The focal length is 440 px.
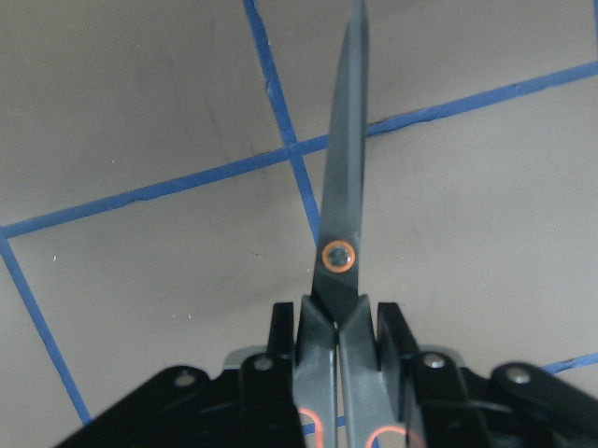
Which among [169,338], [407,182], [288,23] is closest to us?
[288,23]

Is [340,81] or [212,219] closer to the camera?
[340,81]

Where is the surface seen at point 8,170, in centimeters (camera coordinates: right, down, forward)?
(-22.0, -3.9, 32.1)

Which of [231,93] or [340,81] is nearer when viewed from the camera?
[340,81]

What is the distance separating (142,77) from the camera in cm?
30.7

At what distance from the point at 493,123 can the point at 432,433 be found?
28.5 centimetres

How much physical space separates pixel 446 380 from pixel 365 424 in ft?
0.150

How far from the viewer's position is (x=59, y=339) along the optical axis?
35.5 centimetres

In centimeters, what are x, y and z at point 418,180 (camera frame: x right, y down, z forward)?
(8.4, -3.2, 32.8)

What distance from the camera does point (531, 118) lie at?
12.55 inches

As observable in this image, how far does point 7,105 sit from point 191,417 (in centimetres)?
31.0

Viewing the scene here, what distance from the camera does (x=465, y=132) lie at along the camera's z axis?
32.0 centimetres

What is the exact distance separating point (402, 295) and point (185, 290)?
173 mm

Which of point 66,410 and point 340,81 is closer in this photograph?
point 340,81

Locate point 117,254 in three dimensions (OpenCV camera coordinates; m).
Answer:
(-0.147, 0.025, 0.338)

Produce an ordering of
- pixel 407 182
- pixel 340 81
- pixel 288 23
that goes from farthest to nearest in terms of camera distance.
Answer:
pixel 407 182 > pixel 288 23 > pixel 340 81

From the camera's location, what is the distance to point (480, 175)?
329 mm

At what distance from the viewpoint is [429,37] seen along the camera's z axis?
30.4 cm

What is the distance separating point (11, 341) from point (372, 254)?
30.1 centimetres

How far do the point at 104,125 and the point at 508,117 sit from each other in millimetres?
294

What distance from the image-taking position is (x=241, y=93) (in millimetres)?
311

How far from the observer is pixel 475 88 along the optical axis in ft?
1.027

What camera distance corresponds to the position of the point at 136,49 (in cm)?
30.2
